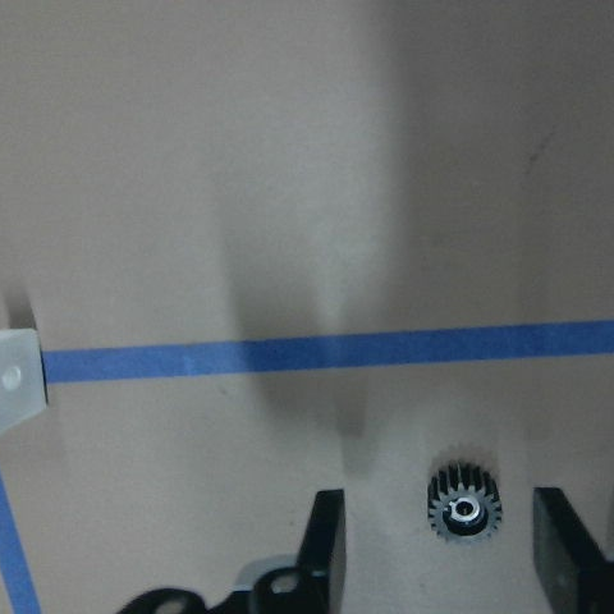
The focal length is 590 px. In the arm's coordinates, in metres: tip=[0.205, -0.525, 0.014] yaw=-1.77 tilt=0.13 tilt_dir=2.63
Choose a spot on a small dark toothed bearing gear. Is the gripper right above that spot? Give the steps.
Small dark toothed bearing gear: at (463, 498)
Going straight down, the gripper lands at: (436, 496)
Offset right in the image ≈ 0.007 m
Offset up in the image ≈ -0.001 m
Image right, in the arm's axes = (cos(yaw), sin(yaw)) = (cos(-1.77), sin(-1.77)) = (-0.198, -0.980)
Image up, in the arm's axes = (-sin(yaw), cos(yaw)) = (0.980, -0.198)
Move = offset right × image right + offset up × image up = 0.007 × (-0.198, -0.980) + (-0.001) × (0.980, -0.198) = (-0.002, -0.007) m
Goal = tip + move = (0.205, -0.525) + (-0.002, -0.007) = (0.203, -0.532) m
Distance to move = √((-0.002)² + (-0.007)²) = 0.007 m
Lined up (within 0.02 m)? 0.007 < 0.02, so yes
